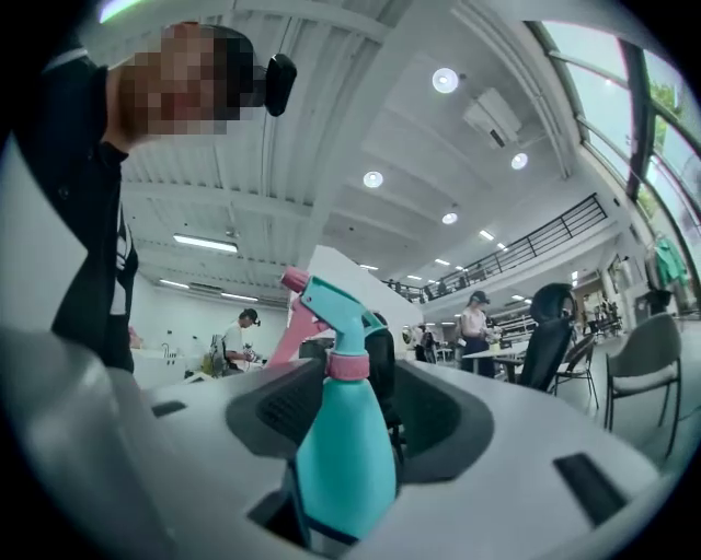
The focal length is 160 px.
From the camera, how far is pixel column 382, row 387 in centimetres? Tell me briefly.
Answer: Its depth is about 106.3 cm.
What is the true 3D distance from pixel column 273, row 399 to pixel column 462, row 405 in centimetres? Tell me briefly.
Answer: 7.5 cm
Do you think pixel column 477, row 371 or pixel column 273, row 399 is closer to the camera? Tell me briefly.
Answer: Pixel column 273, row 399 is in front.
